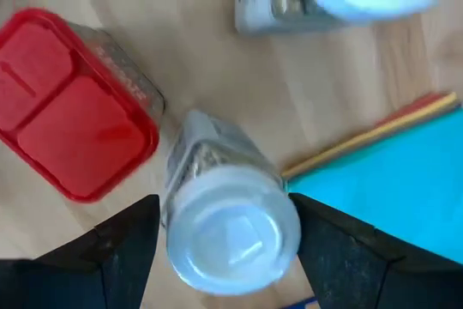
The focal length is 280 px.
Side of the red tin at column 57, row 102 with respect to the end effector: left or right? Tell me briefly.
Confirmed: left.

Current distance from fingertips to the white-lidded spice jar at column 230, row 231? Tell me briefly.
Looks like 20 millimetres.

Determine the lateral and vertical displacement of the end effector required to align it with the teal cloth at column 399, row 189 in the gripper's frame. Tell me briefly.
Move 133 millimetres right and 32 millimetres down.

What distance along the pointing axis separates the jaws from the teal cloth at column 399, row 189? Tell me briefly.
About 78 millimetres, forward only.

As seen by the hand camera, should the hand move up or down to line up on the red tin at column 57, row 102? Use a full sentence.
Go up to aim at the red tin at column 57, row 102.

